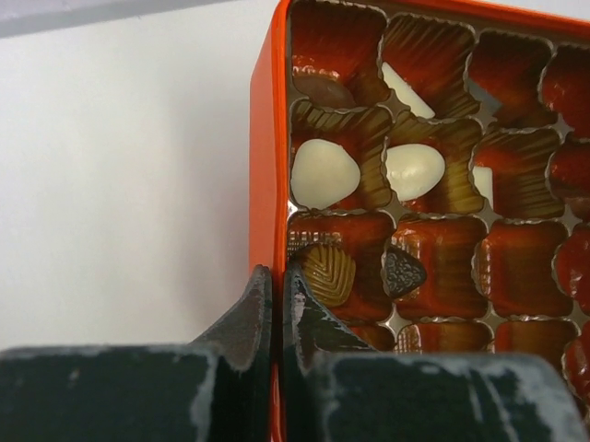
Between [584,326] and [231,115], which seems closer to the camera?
[584,326]

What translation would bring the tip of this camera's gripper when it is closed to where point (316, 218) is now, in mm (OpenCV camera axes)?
(15, -20, 22)

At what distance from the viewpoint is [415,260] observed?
0.183 metres

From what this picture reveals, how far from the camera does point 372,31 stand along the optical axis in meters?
0.174

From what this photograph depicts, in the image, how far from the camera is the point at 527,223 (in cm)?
18.6

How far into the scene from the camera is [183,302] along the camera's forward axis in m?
0.216

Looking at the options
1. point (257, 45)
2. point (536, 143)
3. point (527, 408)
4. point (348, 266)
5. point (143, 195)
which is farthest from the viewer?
point (257, 45)

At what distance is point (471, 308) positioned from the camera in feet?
0.578

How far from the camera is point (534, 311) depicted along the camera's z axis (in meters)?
0.183

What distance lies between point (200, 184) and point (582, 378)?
0.717 feet

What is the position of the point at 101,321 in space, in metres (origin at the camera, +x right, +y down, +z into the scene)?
(-0.100, 0.052, 0.204)

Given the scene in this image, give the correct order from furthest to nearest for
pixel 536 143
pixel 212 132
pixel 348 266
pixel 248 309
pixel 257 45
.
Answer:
pixel 257 45 > pixel 212 132 > pixel 536 143 > pixel 348 266 > pixel 248 309

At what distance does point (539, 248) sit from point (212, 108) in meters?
0.206

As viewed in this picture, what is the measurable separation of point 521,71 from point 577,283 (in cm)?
10.4

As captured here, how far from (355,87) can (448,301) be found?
107 mm

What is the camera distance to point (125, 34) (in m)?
0.271

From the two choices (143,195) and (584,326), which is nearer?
(584,326)

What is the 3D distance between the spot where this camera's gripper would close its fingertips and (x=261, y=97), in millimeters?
68

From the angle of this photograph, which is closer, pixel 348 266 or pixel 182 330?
pixel 348 266

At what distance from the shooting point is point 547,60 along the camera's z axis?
0.187 metres

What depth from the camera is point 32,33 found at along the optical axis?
0.257 m

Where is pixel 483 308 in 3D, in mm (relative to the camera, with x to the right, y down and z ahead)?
(82, 38, 174)

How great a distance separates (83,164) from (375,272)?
17.9 cm

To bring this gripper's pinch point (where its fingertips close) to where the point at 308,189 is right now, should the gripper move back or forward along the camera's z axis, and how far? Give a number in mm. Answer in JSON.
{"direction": "forward", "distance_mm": 20}

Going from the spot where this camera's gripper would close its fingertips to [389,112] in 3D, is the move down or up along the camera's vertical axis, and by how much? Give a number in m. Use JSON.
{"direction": "up", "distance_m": 0.066}

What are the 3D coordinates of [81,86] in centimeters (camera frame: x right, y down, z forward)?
(-13.6, -8.6, 25.0)

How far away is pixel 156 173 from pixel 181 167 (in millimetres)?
15
